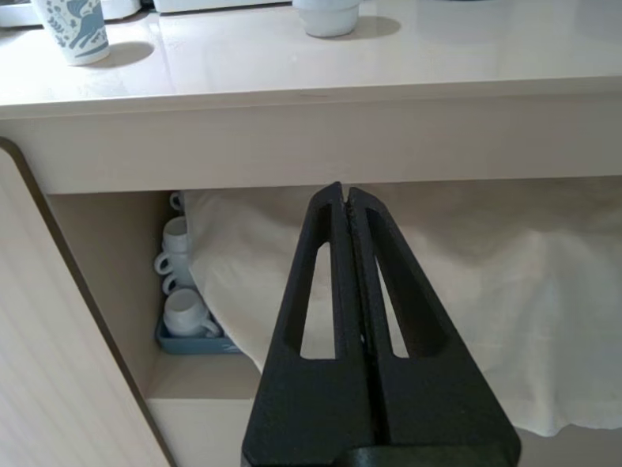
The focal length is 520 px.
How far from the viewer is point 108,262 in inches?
26.37

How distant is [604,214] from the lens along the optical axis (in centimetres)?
71.9

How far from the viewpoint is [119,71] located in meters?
0.506

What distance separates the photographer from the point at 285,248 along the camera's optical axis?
0.758m

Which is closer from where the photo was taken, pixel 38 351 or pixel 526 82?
pixel 526 82

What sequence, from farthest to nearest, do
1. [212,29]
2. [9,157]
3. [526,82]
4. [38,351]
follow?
[38,351], [212,29], [9,157], [526,82]

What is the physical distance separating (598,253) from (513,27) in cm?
34.3

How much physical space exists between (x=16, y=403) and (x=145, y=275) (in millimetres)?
276

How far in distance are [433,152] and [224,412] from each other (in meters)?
0.527

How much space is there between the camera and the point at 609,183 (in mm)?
747

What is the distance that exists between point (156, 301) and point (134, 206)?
0.163m

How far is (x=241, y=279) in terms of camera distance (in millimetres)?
757

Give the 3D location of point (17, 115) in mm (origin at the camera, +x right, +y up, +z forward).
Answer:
(-271, 109, 468)

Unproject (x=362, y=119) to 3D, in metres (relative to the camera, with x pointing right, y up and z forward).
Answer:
(0.046, 0.102, 0.460)

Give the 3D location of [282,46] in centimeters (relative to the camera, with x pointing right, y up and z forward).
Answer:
(-2.9, 19.2, 52.4)

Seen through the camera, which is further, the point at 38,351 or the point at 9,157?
the point at 38,351

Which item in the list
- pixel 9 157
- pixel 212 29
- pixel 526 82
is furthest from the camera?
pixel 212 29

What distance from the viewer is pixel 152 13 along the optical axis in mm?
653

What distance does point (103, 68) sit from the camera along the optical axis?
0.513 metres

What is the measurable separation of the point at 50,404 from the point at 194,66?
0.575 meters

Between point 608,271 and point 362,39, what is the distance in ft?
1.520

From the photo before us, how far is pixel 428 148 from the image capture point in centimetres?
47.7
